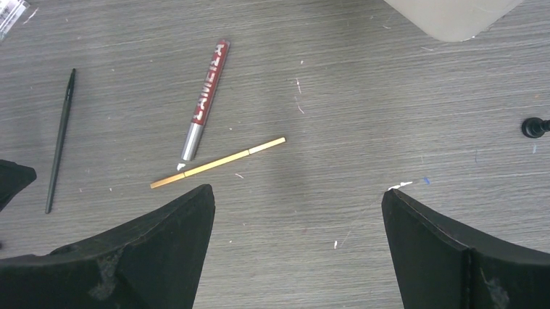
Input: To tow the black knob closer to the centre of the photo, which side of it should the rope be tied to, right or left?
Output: left
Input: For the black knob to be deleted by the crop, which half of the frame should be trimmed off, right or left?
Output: right
